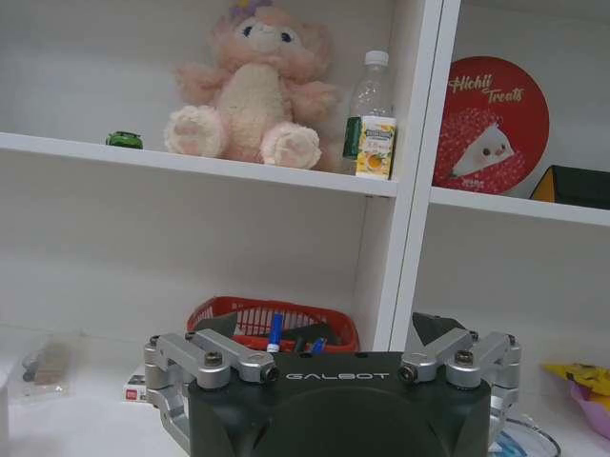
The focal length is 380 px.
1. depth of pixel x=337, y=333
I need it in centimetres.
64.8 cm
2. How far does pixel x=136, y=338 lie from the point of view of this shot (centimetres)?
70.9 cm
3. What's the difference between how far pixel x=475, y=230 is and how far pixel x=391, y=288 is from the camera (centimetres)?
23.3 cm
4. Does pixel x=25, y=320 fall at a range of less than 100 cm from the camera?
yes
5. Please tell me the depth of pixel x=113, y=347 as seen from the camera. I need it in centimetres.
67.8 cm
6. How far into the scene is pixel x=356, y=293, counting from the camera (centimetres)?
64.3 cm
